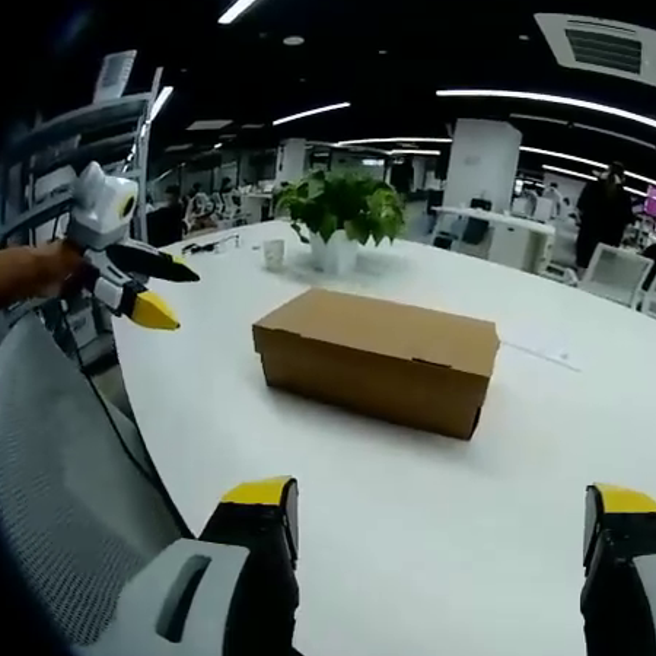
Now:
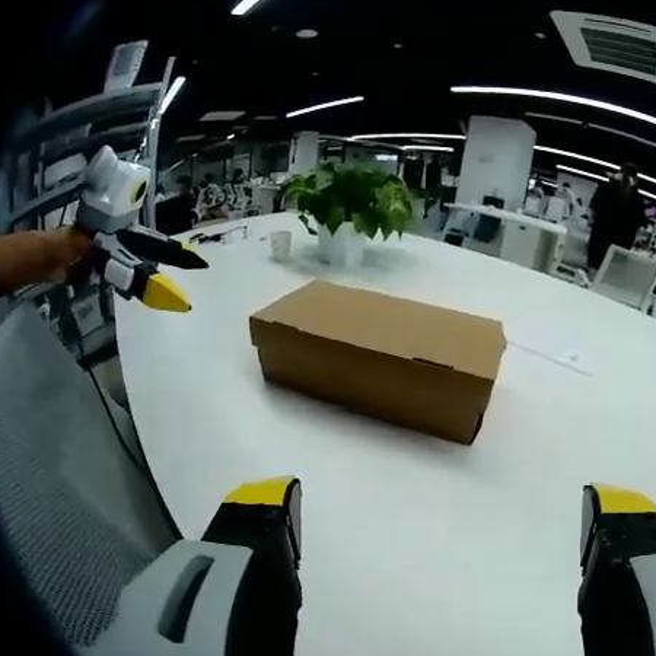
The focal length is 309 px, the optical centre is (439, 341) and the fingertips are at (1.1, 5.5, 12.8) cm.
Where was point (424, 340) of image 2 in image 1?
[421, 342]
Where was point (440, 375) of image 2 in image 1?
[438, 374]
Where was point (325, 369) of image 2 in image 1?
[326, 373]
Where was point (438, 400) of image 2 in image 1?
[435, 398]
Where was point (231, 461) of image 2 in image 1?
[237, 464]
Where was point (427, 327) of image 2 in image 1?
[423, 329]
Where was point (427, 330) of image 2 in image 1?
[423, 332]
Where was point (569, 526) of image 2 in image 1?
[566, 518]
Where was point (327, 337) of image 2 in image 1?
[328, 342]
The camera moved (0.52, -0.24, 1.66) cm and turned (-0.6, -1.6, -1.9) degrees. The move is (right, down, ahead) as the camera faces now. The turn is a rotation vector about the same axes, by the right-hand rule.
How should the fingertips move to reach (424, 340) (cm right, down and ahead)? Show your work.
Same point in image 1: (421, 342)
Lens distortion: small
Corrected for the turn = (421, 342) rotated by (0.6, 1.6, 1.9) degrees = (430, 338)
Shift in x = 430 - 424 = 6 px, too small to triangulate
Estimated depth ~ 33.4 cm
Right of the camera = (x - centre x) * depth / focal length = (424 - 439) * 33.4 / 309 = -1.6 cm
Down from the camera = (y - centre y) * depth / focal length = (340 - 341) * 33.4 / 309 = -0.1 cm
From the fingertips = (right, down, depth) - fingertips = (-1.6, -0.1, 33.4) - (1.1, 5.5, 12.8) = (-2.7, -5.6, 20.6) cm
If I closed now, would that point be between the fingertips? no
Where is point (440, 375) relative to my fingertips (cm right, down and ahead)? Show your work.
Same point in image 1: (438, 374)
Lens distortion: small
Corrected for the turn = (438, 374) rotated by (0.6, 1.6, 1.9) degrees = (446, 371)
Shift in x = 446 - 440 = 6 px, too small to triangulate
Estimated depth ~ 29.7 cm
Right of the camera = (x - centre x) * depth / focal length = (440 - 439) * 29.7 / 309 = 0.1 cm
Down from the camera = (y - centre y) * depth / focal length = (375 - 341) * 29.7 / 309 = 3.3 cm
From the fingertips = (right, down, depth) - fingertips = (0.1, 3.3, 29.7) - (1.1, 5.5, 12.8) = (-1.0, -2.2, 16.9) cm
If I closed now, would that point be between the fingertips? no
